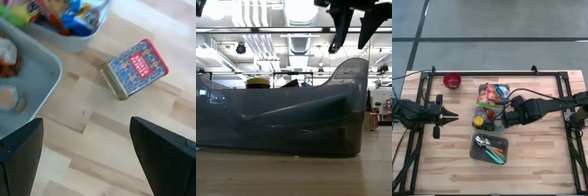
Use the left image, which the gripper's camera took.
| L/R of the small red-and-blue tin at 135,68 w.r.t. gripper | Right |
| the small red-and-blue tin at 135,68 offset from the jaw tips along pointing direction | 17.6 cm |
